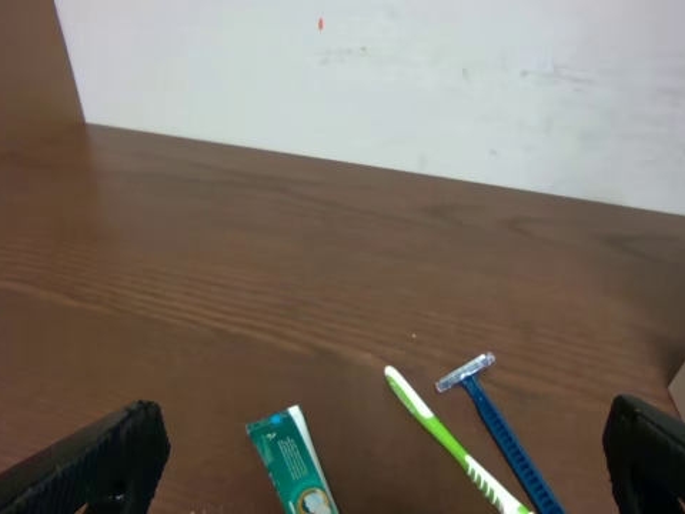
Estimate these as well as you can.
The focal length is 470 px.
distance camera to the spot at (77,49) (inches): 25
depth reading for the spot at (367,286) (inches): 16
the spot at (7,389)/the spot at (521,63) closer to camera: spot at (7,389)
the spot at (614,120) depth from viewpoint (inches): 20
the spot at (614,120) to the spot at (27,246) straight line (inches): 24
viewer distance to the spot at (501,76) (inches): 20
